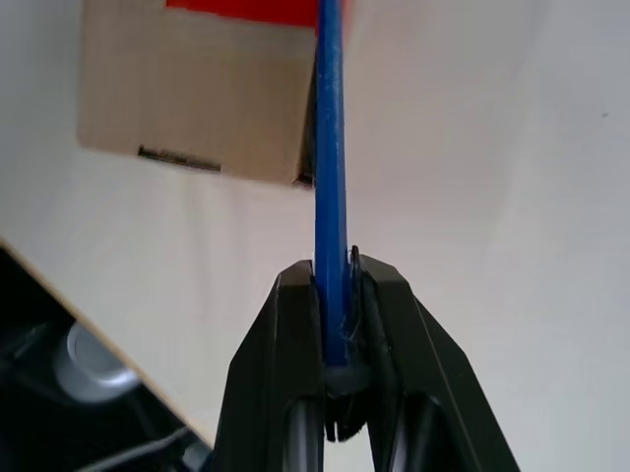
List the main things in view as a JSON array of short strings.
["black gripper", "long blue object", "cardboard box", "red object", "white tabletop", "round grey object"]
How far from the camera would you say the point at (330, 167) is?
It's 8.5 centimeters away.
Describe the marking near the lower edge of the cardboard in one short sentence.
There is a narrow dark slot-like mark along its lower edge.
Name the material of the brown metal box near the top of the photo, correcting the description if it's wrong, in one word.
Cardboard
